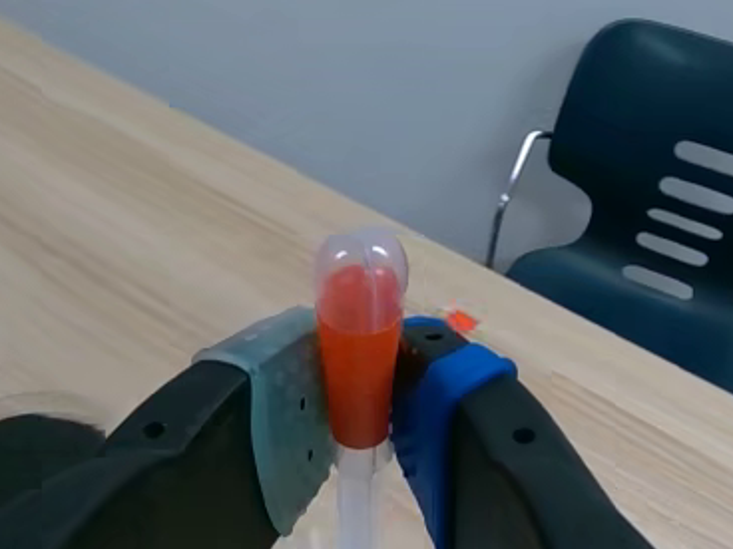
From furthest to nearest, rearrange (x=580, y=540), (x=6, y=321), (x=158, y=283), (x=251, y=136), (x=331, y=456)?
(x=251, y=136), (x=158, y=283), (x=6, y=321), (x=331, y=456), (x=580, y=540)

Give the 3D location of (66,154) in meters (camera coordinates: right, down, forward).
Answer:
(-0.227, -0.091, 0.621)

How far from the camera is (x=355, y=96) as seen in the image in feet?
3.942

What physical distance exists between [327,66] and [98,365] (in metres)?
0.828

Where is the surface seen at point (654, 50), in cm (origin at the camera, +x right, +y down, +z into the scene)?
(37.9, -29.5, 101.4)

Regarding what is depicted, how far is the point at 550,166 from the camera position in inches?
45.10

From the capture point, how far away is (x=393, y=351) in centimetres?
11.2

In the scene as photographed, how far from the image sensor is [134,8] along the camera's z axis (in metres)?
1.161

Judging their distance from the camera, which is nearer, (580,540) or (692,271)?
(580,540)

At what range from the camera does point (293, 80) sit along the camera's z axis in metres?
1.198

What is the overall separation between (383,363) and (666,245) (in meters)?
1.138

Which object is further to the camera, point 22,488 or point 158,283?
point 158,283

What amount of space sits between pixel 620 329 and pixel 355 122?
510mm

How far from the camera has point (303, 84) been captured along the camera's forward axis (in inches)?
47.28

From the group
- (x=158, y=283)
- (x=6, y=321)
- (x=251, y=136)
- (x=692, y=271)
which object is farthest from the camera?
(x=251, y=136)

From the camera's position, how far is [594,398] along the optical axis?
484mm

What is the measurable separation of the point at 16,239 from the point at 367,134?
30.42 inches

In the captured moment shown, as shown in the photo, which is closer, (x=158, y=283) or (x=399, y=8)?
(x=158, y=283)

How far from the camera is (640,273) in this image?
47.40 inches

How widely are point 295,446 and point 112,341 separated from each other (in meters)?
0.371

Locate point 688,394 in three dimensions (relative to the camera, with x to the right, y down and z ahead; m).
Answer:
(0.216, 0.081, 0.502)

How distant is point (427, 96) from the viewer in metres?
1.187

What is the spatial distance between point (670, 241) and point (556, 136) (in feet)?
0.797
